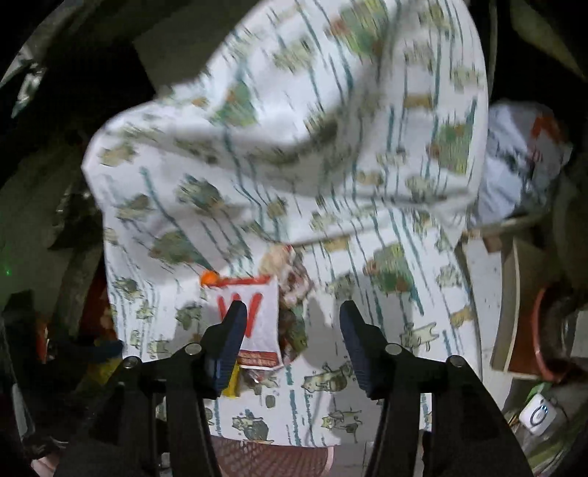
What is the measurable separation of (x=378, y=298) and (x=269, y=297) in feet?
0.448

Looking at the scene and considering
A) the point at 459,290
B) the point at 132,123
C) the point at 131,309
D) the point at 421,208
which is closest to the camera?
the point at 132,123

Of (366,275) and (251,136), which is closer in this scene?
(251,136)

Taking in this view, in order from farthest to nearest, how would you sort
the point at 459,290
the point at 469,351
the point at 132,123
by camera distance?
the point at 459,290 → the point at 469,351 → the point at 132,123

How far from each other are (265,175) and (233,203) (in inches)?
1.95

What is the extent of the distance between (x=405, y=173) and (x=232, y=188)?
0.735ft

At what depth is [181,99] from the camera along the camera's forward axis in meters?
0.201

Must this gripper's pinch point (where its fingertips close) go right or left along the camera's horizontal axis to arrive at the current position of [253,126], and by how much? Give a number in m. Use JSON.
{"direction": "left", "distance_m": 0.035}

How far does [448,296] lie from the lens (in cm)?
24.2

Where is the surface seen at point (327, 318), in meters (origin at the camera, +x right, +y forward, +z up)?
(0.042, 0.272, -0.090)

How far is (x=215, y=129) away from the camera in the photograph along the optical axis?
16.3cm

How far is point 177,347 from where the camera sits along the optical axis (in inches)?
11.37

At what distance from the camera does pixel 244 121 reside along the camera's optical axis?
16.6cm

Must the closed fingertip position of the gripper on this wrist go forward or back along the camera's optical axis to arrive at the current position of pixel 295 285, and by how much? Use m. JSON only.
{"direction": "forward", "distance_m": 0.139}

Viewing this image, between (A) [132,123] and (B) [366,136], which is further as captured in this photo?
(B) [366,136]

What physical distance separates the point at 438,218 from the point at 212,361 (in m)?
0.357

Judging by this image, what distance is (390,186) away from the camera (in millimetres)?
285

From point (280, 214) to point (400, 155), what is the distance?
0.583 ft

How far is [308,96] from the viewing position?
16.5 centimetres

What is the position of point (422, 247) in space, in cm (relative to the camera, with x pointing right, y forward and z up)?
(18.5, 28.7, -0.1)

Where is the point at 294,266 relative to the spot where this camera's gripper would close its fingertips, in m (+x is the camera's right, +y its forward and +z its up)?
(-0.001, 0.133, 0.014)

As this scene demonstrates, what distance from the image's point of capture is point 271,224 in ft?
0.904

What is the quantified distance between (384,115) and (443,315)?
0.255 m

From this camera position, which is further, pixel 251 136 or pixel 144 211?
pixel 144 211

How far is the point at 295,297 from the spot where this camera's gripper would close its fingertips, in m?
0.139

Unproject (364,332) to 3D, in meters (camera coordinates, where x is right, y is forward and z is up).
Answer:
(0.031, 0.092, -0.038)

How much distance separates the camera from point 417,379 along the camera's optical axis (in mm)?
59
